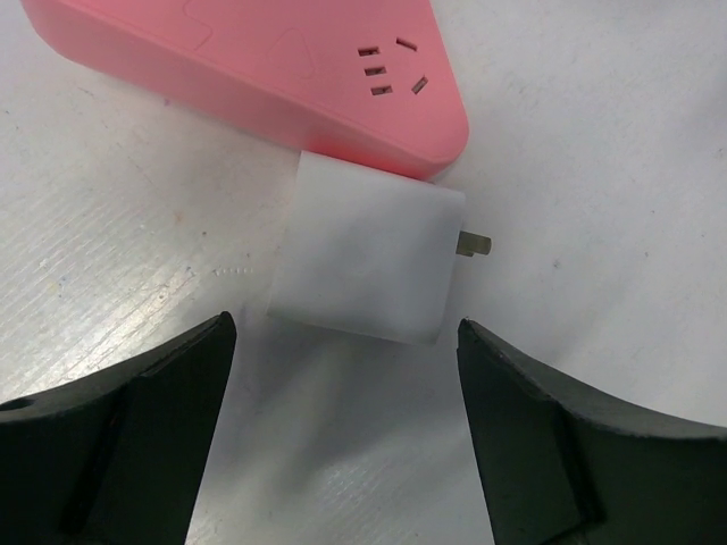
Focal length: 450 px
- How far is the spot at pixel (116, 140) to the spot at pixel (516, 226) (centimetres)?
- 15.6 centimetres
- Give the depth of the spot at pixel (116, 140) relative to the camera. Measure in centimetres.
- 15.6 centimetres
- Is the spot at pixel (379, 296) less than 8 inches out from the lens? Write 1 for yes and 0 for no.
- 1
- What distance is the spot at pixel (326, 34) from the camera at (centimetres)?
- 13.4 centimetres
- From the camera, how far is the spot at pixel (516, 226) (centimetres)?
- 18.5 centimetres
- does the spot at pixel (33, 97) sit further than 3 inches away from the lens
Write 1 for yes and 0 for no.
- 1
